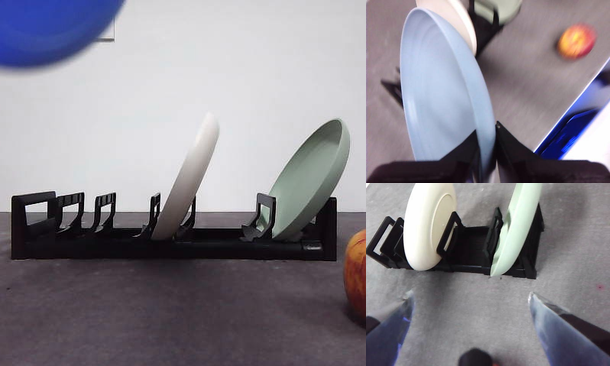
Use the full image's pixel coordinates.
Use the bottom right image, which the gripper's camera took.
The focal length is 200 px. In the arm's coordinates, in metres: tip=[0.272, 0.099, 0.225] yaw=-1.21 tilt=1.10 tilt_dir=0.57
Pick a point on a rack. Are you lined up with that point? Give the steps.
Rack: at (473, 248)
Where the gripper would land if it went straight down: (527, 364)
Offset right in the picture ≈ -0.076 m
Offset up in the picture ≈ 0.235 m
Picture right, in the arm's axes = (cos(yaw), sin(yaw)) = (cos(-1.21), sin(-1.21)) = (0.353, -0.936)
Picture up, in the arm's axes = (-sin(yaw), cos(yaw)) = (0.936, 0.353)
Move = offset right * picture right + offset up * picture up = -0.076 * (0.353, -0.936) + 0.235 * (0.936, 0.353) = (0.193, 0.154) m
New position = tip + move = (0.272, 0.099) + (0.193, 0.154) = (0.465, 0.253) m
Length of the move = sqrt(0.193^2 + 0.154^2) = 0.247 m
Lined up (within 0.02 m)? 0.247 >= 0.02, so no
